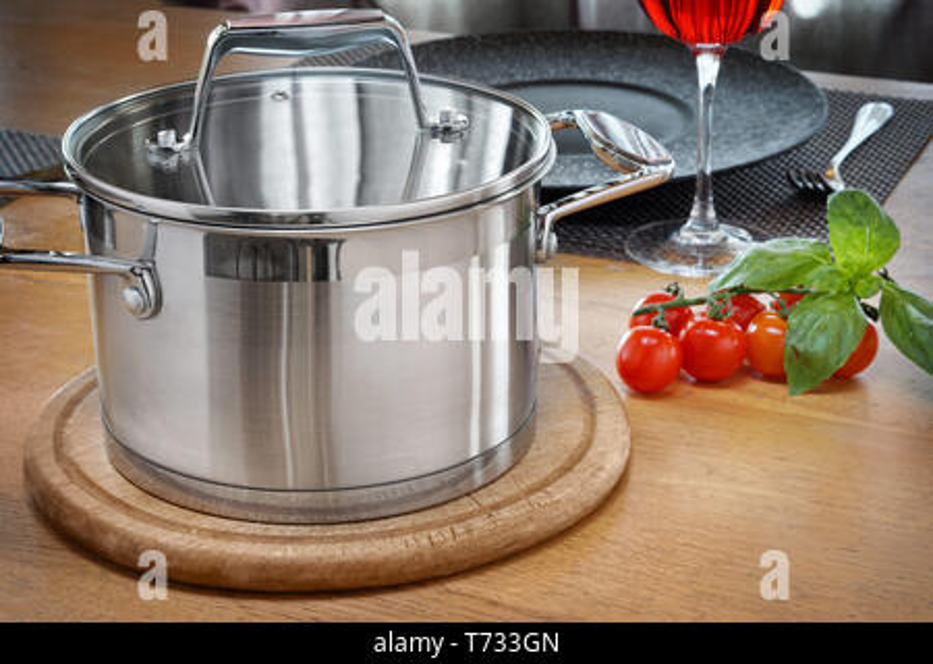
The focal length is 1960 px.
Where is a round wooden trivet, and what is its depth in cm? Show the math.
Pixel: (345, 546)
Edge pixels: (50, 517), (614, 484)
Apparent size = √((614 − 50)² + (517 − 484)²) = 565 px
Real size ≈ 22.9 cm
Distance = focal length × real size ÷ apparent size = 1960 × 22.9 ÷ 565 = 79.4 cm
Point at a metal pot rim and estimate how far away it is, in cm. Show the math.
Pixel: (303, 216)
Edge pixels: (71, 175), (552, 162)
Apparent size = √((552 − 71)² + (175 − 162)²) = 481 px
Real size ≈ 18.1 cm
Distance = focal length × real size ÷ apparent size = 1960 × 18.1 ÷ 481 = 73.8 cm
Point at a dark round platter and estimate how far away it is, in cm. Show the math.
Pixel: (637, 94)
Edge pixels: (380, 57), (820, 123)
Apparent size = √((820 − 380)² + (123 − 57)²) = 445 px
Real size ≈ 29.3 cm
Distance = focal length × real size ÷ apparent size = 1960 × 29.3 ÷ 445 = 129.1 cm
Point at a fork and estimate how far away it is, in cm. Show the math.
Pixel: (855, 140)
Edge pixels: (805, 189), (888, 104)
Apparent size = √((888 − 805)² + (189 − 104)²) = 119 px
Real size ≈ 7.5 cm
Distance = focal length × real size ÷ apparent size = 1960 × 7.5 ÷ 119 = 123.5 cm
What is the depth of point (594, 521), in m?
0.82
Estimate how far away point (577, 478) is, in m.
0.83
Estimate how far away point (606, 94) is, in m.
1.29
